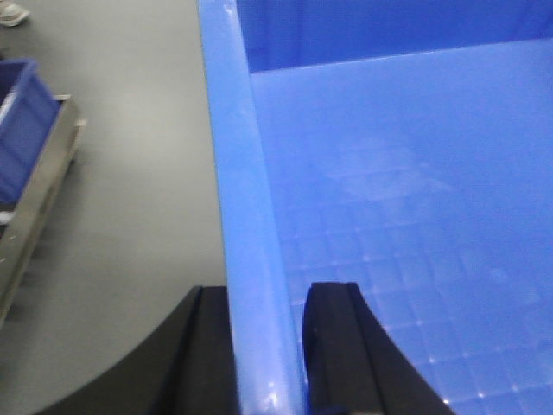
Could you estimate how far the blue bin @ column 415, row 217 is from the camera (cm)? 29 cm
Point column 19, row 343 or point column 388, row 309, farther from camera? Point column 19, row 343
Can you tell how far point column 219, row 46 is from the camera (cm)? 17 cm
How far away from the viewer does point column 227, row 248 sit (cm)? 12 cm
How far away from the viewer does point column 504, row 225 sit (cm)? 30 cm
